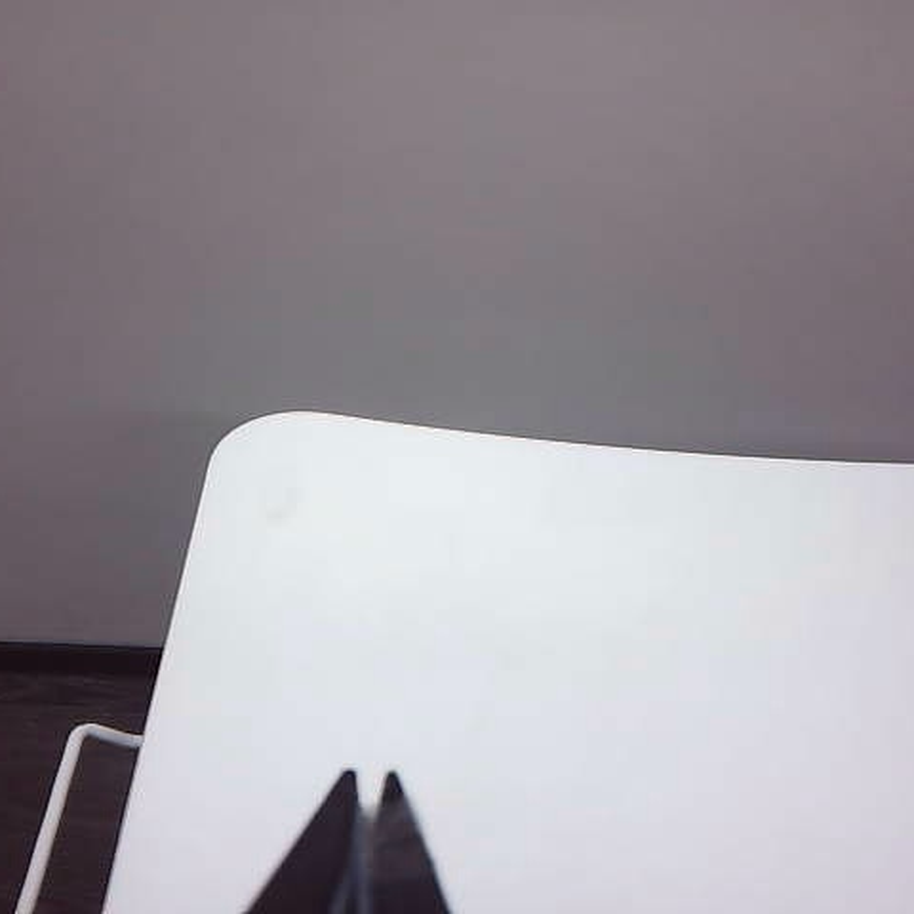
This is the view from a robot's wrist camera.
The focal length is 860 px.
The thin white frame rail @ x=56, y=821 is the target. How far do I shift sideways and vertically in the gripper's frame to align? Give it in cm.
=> 12.3 cm to the left and 16.6 cm down
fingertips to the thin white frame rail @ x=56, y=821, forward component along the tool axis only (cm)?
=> 12.8 cm
